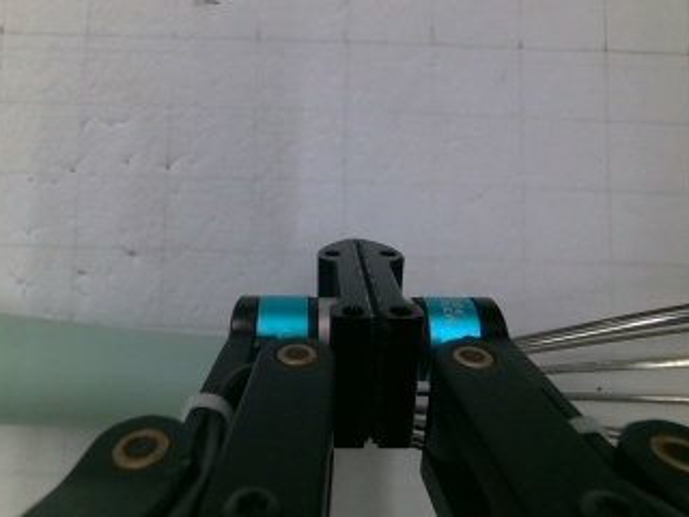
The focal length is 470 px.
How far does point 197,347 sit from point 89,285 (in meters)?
0.04

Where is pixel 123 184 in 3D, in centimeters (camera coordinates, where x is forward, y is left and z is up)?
(12.1, 5.9, 2.0)

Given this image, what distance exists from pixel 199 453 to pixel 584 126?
0.13 m

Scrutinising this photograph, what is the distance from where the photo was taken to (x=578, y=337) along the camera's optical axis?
127mm

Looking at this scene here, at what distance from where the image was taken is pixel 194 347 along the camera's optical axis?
0.10 meters

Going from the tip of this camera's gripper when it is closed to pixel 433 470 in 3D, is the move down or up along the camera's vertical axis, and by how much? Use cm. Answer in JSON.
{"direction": "down", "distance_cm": 2.5}

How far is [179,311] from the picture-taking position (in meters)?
0.12

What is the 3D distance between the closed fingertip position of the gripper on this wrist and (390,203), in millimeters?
28

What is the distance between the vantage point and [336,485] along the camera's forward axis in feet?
0.39

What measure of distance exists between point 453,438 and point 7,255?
11.9 cm

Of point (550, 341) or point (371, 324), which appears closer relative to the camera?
point (371, 324)

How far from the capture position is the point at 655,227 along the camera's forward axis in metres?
0.13

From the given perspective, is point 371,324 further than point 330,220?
No

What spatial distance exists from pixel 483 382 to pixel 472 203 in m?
0.07

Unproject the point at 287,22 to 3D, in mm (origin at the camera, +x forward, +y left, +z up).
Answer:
(128, 16, 65)

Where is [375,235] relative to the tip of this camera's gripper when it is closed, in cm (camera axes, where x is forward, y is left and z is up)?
(1.1, -0.7, 1.3)

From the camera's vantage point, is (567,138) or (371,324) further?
(567,138)

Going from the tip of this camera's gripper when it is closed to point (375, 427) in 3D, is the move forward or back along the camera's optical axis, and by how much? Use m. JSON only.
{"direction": "back", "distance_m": 0.037}

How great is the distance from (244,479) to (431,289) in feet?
0.28

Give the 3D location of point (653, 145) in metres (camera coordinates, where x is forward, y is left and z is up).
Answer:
(0.133, -0.084, 0.031)

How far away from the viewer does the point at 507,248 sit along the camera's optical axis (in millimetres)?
128

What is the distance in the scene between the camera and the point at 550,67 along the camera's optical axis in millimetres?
133

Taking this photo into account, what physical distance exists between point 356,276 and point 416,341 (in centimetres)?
1.8

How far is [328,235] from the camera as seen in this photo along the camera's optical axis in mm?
124

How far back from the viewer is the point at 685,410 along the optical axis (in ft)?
0.42
